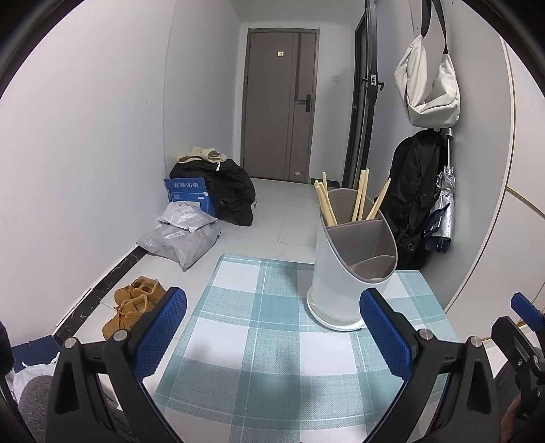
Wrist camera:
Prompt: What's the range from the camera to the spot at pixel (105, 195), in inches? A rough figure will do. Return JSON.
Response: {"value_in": 29}

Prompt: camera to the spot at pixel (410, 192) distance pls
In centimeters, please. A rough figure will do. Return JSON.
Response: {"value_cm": 45}

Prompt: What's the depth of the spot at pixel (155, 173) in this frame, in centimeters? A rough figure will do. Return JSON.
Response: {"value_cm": 109}

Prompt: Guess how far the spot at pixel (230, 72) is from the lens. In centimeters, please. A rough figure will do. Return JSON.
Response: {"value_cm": 178}

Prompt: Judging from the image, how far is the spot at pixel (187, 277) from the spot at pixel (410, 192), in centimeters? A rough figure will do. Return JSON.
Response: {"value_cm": 97}

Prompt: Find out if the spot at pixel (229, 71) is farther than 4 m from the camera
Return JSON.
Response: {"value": false}

